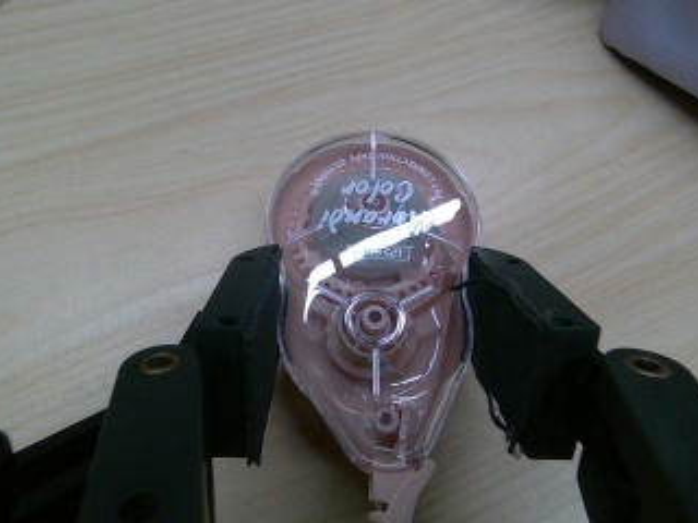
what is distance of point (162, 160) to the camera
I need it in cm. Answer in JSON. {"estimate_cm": 14.4}
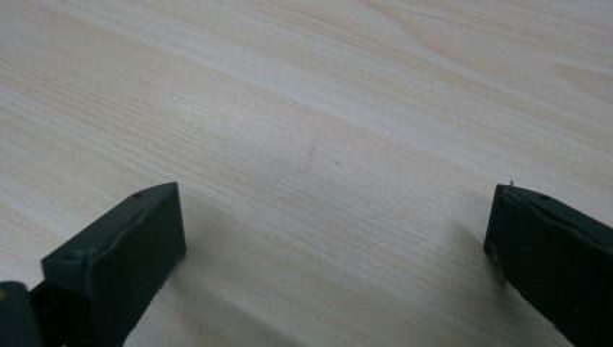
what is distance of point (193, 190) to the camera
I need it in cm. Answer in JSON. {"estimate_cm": 11.0}
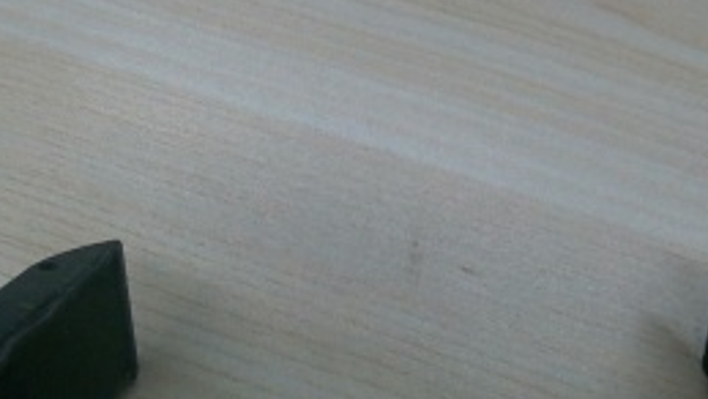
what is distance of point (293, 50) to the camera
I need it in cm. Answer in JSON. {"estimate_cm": 13.2}
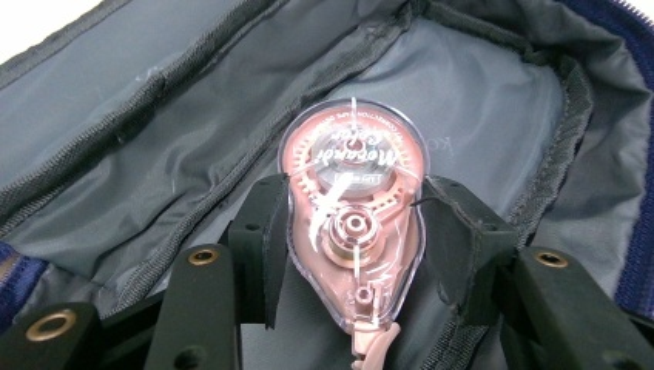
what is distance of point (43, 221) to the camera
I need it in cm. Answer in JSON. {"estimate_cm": 9.9}
